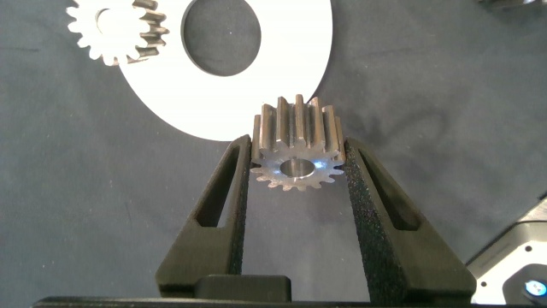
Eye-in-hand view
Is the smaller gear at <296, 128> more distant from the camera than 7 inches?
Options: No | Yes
No
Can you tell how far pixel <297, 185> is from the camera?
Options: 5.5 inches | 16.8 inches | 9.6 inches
5.5 inches
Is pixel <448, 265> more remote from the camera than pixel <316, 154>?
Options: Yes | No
No
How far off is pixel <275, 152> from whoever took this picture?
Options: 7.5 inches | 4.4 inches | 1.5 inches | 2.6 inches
4.4 inches
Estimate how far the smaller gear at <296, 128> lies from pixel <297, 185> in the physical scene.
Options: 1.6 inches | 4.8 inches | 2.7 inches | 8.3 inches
1.6 inches
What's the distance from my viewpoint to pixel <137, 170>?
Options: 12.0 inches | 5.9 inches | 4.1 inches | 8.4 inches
8.4 inches
